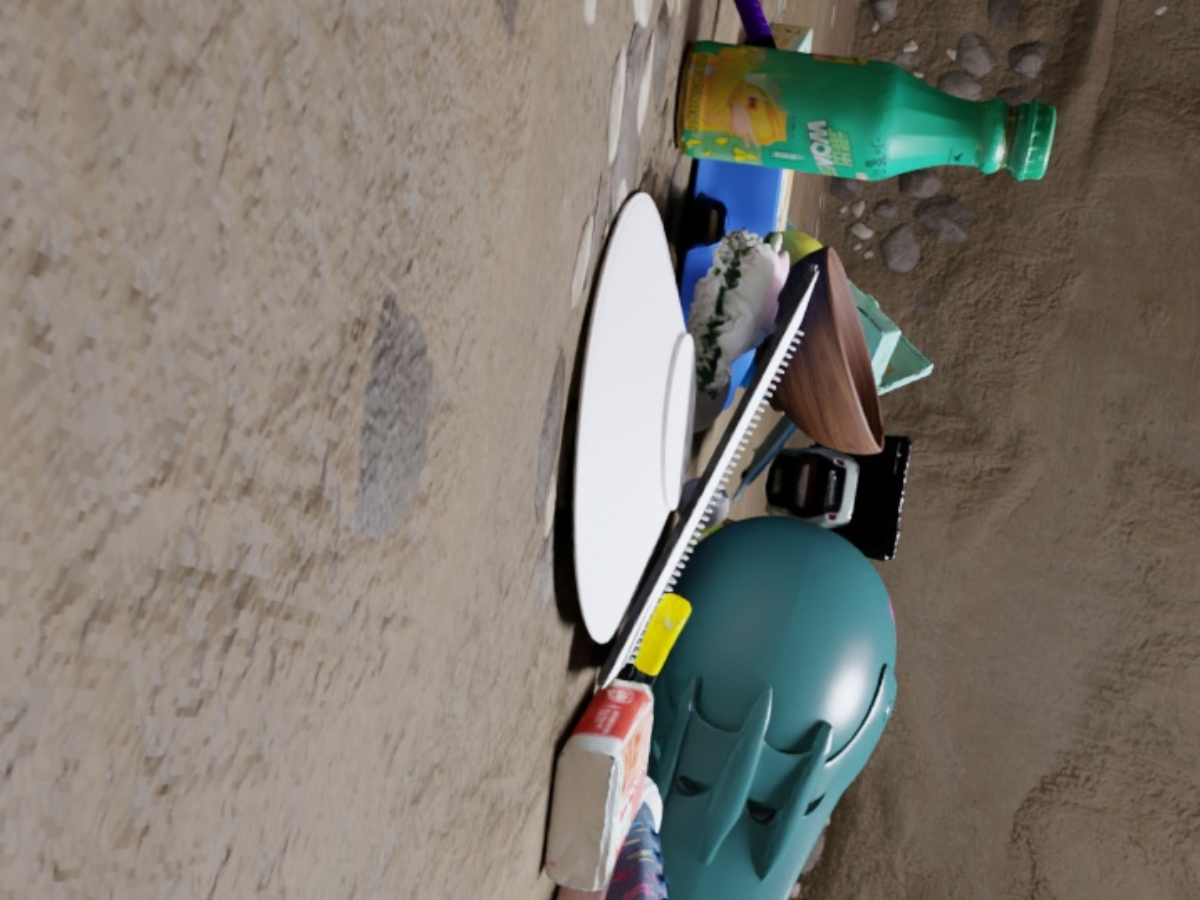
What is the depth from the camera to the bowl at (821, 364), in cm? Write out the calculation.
Opposite edges: (820, 247), (853, 456)
Real span across the view ~ 14.8 cm
Apparent span = sqrt((853 - 820)**2 + (456 - 247)**2) = 212 px
Focal length ~ 1540 px
Depth = focal length * real span / apparent span = 1540 * 14.8 / 212 = 107.5 cm
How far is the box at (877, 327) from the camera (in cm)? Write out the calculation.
Opposite edges: (794, 230), (899, 389)
Real span across the view ~ 16.5 cm
Apparent span = sqrt((899 - 794)**2 + (389 - 230)**2) = 191 px
Depth = focal length * real span / apparent span = 1540 * 16.5 / 191 = 133.0 cm
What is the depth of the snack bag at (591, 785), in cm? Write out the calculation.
Opposite edges: (616, 679), (584, 892)
Real span across the view ~ 11.7 cm
Apparent span = sqrt((616 - 584)**2 + (892 - 679)**2) = 215 px
Depth = focal length * real span / apparent span = 1540 * 11.7 / 215 = 83.8 cm
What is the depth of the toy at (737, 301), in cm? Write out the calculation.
Opposite edges: (755, 232), (705, 392)
Real span across the view ~ 9.6 cm
Apparent span = sqrt((755 - 705)**2 + (392 - 232)**2) = 168 px
Depth = focal length * real span / apparent span = 1540 * 9.6 / 168 = 88.0 cm
